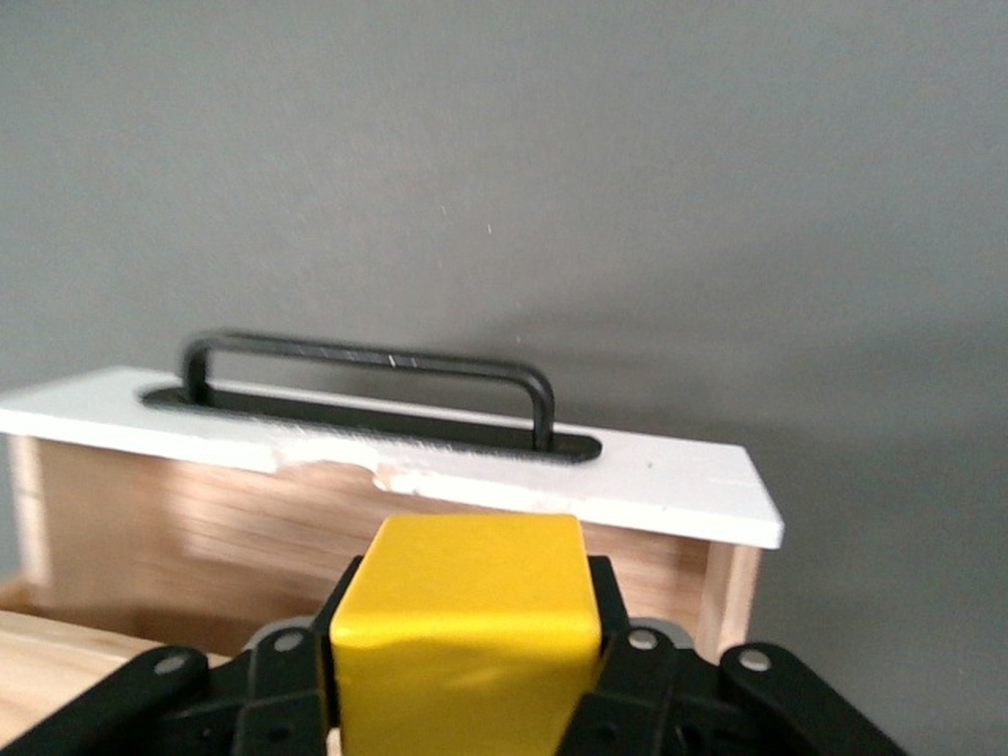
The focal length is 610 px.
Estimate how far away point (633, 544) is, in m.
0.292
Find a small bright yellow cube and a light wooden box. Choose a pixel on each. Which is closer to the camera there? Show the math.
Small bright yellow cube: at (466, 633), depth ≈ 11.0 cm
Light wooden box: at (174, 526), depth ≈ 32.2 cm
Compare the depths: 11.0 < 32.2
Closer to the camera: small bright yellow cube
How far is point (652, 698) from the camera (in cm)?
9.4
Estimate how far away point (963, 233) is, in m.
0.333
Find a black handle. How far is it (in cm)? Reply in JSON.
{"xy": [520, 374], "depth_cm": 24.2}
